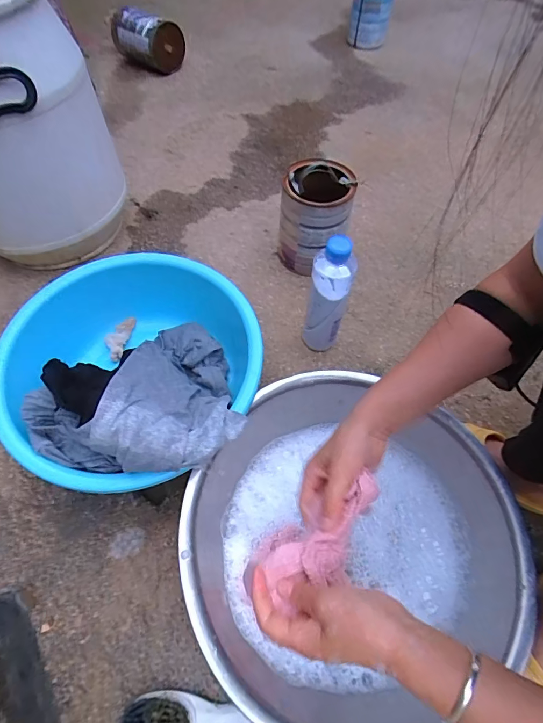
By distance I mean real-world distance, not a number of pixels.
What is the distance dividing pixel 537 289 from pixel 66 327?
2.010ft

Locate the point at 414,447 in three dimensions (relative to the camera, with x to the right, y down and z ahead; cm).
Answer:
(20.6, 12.3, 56.6)

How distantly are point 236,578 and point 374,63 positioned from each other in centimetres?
144.0

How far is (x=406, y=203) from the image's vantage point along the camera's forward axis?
88.0cm

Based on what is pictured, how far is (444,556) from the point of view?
482 mm

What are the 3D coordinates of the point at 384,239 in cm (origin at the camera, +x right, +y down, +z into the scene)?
(23.7, -25.8, 80.9)

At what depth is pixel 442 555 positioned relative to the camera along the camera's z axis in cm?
48.3

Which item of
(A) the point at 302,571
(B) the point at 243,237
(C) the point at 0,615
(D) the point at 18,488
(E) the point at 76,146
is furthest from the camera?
(B) the point at 243,237

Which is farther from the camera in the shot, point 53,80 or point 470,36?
point 470,36

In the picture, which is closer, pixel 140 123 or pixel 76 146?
pixel 76 146

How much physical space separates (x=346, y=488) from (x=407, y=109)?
1.118m

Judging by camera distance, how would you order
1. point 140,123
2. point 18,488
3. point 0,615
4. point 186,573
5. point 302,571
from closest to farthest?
point 302,571 → point 186,573 → point 0,615 → point 18,488 → point 140,123

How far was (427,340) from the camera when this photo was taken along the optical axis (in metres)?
0.401

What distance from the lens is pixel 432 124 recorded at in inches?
40.58

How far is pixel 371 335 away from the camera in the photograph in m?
0.687

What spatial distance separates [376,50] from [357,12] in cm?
11.8

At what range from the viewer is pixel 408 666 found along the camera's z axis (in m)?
0.275

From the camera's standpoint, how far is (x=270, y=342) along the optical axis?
0.672m

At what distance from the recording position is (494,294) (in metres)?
0.386

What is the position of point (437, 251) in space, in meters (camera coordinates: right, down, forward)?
(0.336, -0.224, 0.782)

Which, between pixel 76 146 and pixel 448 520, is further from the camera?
pixel 76 146

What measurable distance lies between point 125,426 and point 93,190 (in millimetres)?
502

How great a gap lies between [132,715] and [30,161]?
722 mm
